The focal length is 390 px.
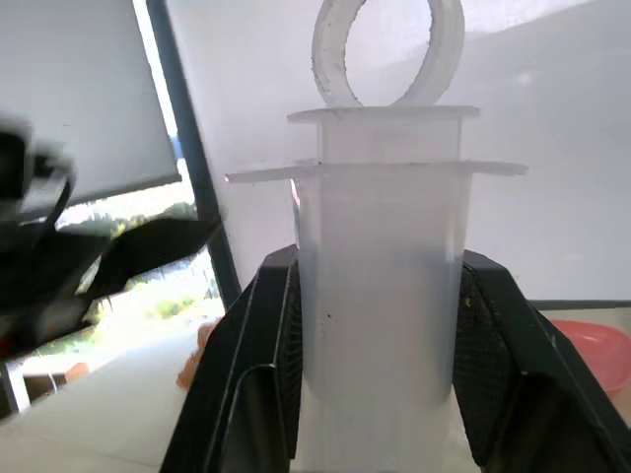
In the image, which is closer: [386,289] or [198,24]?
[386,289]

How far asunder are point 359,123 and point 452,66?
0.02 meters

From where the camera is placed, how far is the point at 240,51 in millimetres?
790

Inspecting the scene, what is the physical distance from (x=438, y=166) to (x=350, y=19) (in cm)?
3.3

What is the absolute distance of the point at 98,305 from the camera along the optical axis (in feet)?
0.61

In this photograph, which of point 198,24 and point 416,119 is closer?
point 416,119

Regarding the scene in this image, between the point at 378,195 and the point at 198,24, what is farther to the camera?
the point at 198,24

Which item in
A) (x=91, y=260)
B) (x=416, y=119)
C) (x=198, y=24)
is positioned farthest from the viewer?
(x=198, y=24)

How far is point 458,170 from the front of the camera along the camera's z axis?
0.07m

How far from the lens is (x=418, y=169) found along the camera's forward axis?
7.0 cm

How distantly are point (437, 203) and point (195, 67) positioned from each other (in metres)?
0.89

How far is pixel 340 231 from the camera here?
74 mm

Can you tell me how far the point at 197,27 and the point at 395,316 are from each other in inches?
35.52

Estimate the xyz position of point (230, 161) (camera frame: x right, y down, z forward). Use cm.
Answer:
(-17.8, -16.6, 86.6)

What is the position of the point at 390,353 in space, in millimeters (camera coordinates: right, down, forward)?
(16, 24, 78)

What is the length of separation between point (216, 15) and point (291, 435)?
0.89 metres

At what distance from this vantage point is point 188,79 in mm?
851

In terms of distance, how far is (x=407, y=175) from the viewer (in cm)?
7.0

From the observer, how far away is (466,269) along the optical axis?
7.7cm

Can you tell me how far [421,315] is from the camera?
76 mm

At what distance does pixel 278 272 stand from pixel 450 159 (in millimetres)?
40

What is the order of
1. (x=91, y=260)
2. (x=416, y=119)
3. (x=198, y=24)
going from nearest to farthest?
(x=416, y=119), (x=91, y=260), (x=198, y=24)

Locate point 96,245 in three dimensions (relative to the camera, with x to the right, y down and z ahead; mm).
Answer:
(-94, 5, 169)
